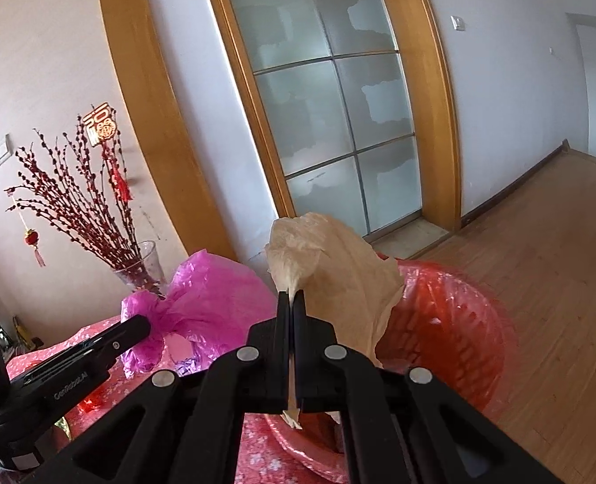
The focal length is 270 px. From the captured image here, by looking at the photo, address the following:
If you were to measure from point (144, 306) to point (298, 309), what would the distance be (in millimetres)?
151

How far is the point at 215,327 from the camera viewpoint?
0.642 feet

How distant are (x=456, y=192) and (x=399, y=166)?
372mm

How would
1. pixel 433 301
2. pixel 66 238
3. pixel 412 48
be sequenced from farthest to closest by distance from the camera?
pixel 412 48 > pixel 66 238 > pixel 433 301

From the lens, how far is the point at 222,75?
736mm

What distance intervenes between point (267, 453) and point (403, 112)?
162.3 centimetres

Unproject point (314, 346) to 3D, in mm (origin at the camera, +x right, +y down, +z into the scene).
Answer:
(6, 35, 86)

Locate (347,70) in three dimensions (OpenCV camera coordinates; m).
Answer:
(0.251, -0.853, 1.154)

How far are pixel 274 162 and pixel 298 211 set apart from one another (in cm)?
49.0

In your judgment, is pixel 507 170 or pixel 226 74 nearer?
pixel 226 74

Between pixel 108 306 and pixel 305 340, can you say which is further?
pixel 108 306

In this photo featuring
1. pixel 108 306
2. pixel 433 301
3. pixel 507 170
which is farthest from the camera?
pixel 507 170

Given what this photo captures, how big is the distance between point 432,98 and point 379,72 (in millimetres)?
317

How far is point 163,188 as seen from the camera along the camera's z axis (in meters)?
0.80

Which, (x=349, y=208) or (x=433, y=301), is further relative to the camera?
(x=349, y=208)

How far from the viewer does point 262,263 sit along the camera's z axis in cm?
106.7

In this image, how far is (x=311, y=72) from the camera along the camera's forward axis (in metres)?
1.10

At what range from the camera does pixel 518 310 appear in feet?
2.93

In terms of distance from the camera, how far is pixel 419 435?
5.0 centimetres

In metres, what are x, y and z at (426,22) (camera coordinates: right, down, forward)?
(0.634, -1.049, 0.884)

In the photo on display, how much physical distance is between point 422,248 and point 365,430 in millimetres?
1566

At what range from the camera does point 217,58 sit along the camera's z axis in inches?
27.75

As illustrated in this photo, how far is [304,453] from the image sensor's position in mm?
180
